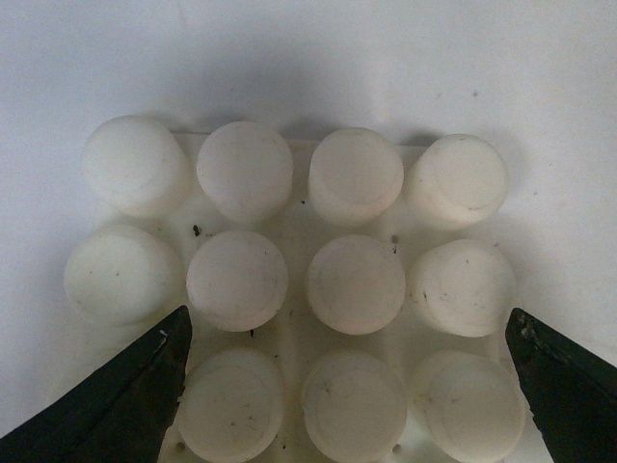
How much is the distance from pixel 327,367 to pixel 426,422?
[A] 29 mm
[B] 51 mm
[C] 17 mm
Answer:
A
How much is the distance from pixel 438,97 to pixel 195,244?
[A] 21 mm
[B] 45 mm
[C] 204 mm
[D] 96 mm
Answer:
D
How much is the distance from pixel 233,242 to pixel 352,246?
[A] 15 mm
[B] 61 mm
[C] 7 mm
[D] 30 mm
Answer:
D
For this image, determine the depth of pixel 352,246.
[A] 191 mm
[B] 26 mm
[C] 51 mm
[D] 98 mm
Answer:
D
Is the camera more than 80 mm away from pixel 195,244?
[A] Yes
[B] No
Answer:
A
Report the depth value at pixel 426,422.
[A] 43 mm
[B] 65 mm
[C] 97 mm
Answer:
C
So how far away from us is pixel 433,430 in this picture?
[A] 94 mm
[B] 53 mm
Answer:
A
